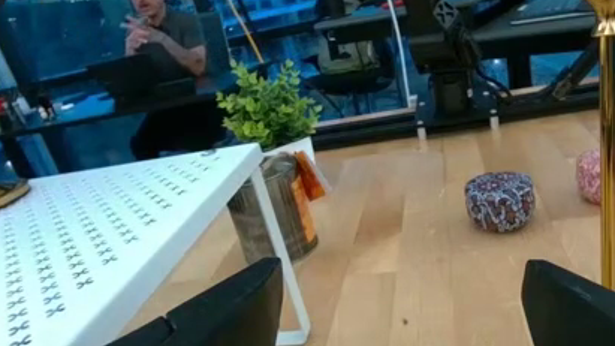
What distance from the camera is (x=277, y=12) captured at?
354.3cm

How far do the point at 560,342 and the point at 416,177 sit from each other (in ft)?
1.740

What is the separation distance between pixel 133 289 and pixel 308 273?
285mm

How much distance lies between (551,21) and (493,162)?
2.197 feet

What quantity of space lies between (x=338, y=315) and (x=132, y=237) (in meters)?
0.212

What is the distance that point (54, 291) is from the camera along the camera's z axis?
0.631ft

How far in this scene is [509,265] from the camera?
1.268 feet

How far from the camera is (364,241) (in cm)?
48.7

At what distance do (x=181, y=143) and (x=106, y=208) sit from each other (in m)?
2.523

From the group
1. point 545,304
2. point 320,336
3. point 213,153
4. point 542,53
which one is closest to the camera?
point 545,304

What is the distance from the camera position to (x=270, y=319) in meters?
0.095

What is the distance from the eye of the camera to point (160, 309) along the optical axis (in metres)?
0.468

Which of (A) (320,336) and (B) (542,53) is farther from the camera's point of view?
(B) (542,53)

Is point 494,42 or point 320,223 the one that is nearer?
point 320,223

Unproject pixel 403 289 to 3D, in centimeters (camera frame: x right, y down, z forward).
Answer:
(8.0, 9.7, 39.5)

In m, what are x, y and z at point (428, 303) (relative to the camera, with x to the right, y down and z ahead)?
(0.096, 0.103, 0.372)

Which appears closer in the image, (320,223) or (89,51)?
(320,223)

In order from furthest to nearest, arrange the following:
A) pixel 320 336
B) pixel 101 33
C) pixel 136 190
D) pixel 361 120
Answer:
pixel 101 33 > pixel 361 120 > pixel 320 336 > pixel 136 190

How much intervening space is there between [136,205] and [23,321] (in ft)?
0.313

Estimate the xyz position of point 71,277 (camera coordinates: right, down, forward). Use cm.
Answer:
(-9.3, 4.2, 20.0)

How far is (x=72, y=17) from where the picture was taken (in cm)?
371.1

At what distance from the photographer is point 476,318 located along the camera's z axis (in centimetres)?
34.1

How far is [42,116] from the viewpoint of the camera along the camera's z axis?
2606mm
